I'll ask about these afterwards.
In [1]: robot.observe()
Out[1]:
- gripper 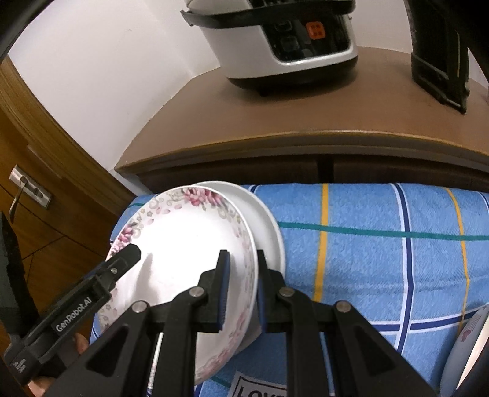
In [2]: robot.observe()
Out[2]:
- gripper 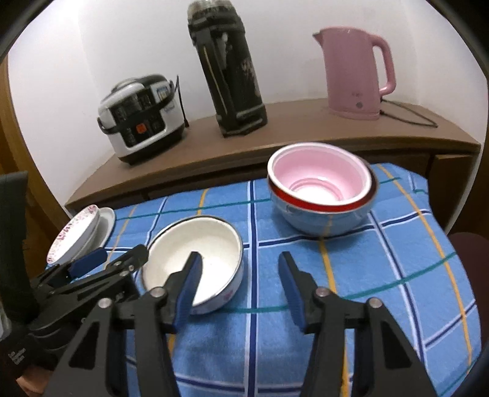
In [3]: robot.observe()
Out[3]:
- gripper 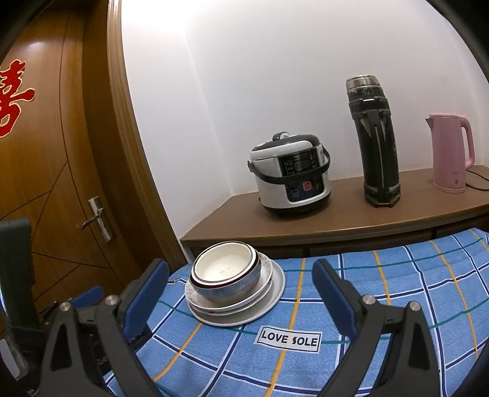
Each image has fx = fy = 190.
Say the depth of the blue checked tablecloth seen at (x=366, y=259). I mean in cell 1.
Maybe 12.1 cm.

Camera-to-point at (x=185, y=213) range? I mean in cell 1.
Estimated at 18.4 cm.

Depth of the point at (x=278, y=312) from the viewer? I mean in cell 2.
Close to 15.0 cm.

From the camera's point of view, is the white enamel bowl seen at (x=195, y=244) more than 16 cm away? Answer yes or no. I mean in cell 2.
Yes.

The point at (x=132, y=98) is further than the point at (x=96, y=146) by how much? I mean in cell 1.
About 5.2 cm further away.

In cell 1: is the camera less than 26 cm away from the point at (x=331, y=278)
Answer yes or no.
Yes.

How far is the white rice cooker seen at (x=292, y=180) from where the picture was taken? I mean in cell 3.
42.9 cm or so.

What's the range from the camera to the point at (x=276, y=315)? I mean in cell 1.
That's 6.8 cm.

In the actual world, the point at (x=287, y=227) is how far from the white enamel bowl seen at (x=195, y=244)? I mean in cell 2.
Somewhere around 11.1 cm.

